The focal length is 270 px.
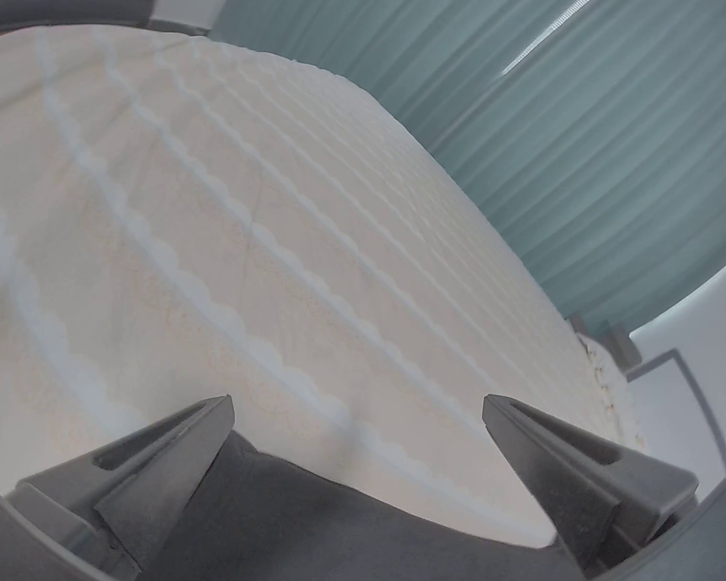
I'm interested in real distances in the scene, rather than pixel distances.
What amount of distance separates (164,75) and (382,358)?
0.386m

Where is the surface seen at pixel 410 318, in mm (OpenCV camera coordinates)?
(49, 29, 278)

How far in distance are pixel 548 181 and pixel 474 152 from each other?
0.391 metres

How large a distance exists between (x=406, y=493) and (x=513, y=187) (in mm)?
1391

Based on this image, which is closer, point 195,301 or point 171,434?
point 171,434

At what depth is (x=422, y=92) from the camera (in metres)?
1.099

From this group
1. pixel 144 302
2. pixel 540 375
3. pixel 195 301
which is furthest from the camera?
pixel 540 375

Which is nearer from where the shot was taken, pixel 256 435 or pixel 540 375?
pixel 256 435

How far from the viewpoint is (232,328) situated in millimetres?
150

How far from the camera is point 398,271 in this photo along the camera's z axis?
1.022ft

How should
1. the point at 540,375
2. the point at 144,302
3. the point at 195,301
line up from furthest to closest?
the point at 540,375 → the point at 195,301 → the point at 144,302

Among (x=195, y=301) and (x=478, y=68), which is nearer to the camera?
(x=195, y=301)

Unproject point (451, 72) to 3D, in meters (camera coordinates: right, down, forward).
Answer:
(0.422, -1.006, 1.006)

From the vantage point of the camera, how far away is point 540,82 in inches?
34.99

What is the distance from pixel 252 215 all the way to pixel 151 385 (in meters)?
0.147

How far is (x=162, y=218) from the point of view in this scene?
150 mm

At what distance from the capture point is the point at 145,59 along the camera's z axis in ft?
0.638

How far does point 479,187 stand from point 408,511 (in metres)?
1.380

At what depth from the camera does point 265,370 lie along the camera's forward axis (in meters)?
0.151

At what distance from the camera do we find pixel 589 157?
969 mm

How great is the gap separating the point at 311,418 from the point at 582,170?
4.986 ft

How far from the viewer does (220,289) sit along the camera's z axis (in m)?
0.157

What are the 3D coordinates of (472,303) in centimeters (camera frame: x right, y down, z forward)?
(17.3, 2.1, 41.5)
